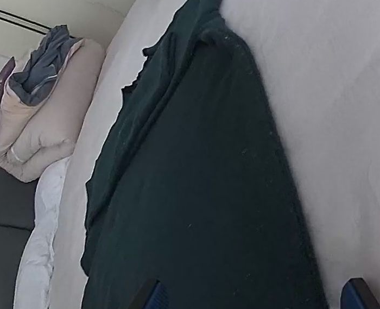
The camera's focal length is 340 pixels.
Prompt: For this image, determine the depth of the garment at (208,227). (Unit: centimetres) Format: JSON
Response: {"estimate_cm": 21.1}

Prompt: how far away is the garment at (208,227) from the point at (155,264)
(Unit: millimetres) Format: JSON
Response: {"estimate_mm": 84}

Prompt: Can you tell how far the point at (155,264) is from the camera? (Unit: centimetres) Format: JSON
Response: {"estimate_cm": 26.8}

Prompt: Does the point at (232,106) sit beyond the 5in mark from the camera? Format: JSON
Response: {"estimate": true}

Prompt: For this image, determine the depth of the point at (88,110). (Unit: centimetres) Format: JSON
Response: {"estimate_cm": 134.1}

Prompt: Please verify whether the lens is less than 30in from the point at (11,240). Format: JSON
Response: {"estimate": false}

